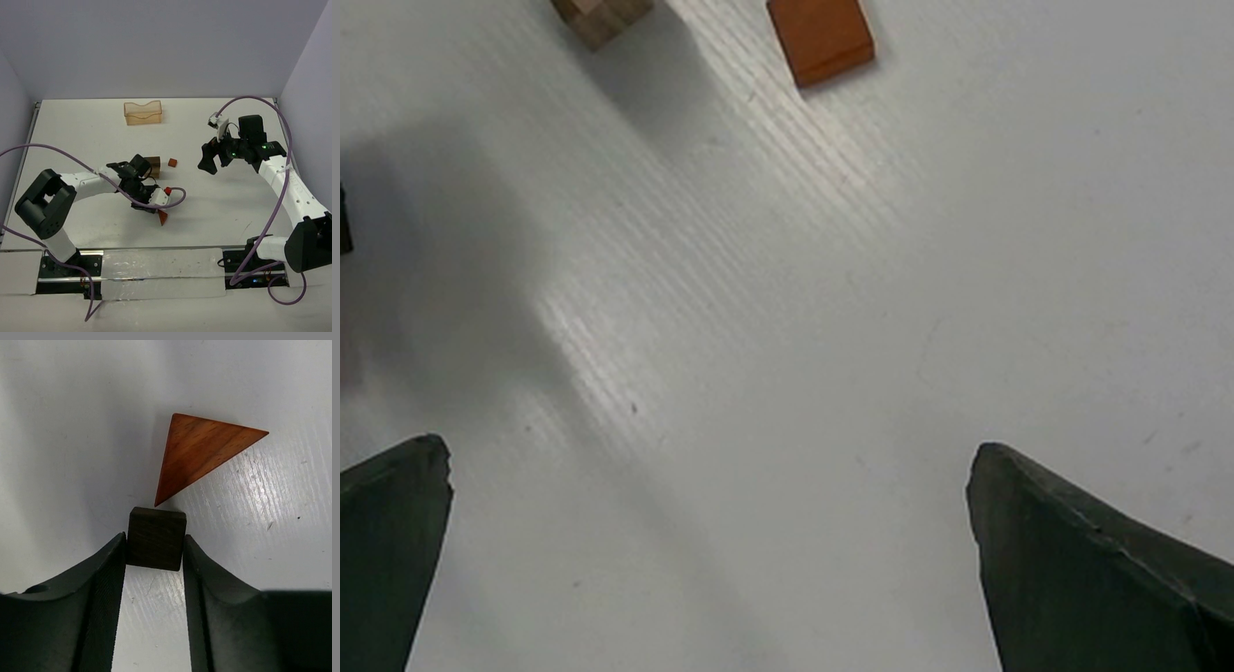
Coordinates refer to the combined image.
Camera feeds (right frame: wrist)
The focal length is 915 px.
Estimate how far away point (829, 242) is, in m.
0.32
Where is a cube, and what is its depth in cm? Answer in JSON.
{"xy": [818, 28], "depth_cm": 31.3}
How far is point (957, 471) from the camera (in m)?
0.31
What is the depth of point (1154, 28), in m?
0.31
